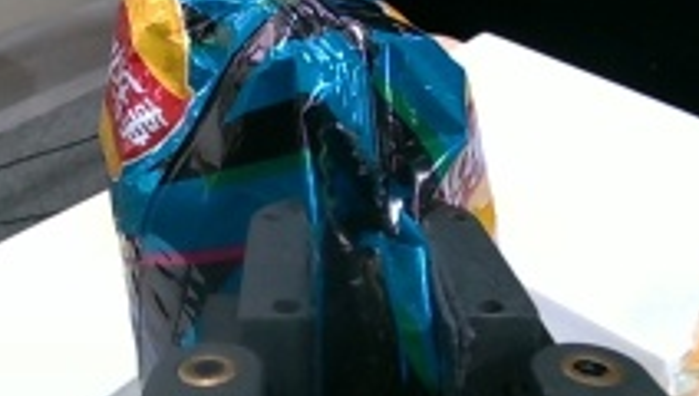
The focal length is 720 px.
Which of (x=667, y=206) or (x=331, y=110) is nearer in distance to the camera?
(x=331, y=110)

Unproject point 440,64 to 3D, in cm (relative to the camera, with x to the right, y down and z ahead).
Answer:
(1.5, -2.2, 12.0)

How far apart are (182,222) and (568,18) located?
1382 mm

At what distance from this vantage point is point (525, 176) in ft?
1.741

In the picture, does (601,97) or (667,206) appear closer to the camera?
(667,206)

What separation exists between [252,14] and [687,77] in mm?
1344

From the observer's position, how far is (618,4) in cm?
132.0

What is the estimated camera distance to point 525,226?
1.583ft

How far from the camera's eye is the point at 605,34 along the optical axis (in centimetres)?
135.4

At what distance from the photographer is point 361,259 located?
0.321 ft

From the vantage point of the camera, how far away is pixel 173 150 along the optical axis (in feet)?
0.359

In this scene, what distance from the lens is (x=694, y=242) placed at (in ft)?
1.628

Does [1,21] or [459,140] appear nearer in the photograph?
[459,140]

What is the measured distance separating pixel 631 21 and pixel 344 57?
1343mm

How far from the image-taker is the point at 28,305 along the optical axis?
368mm

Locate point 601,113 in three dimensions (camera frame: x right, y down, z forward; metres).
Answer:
(0.211, -0.071, 0.625)

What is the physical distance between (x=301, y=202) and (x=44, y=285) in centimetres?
32.7

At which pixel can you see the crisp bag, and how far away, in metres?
(285, 130), 0.102 metres
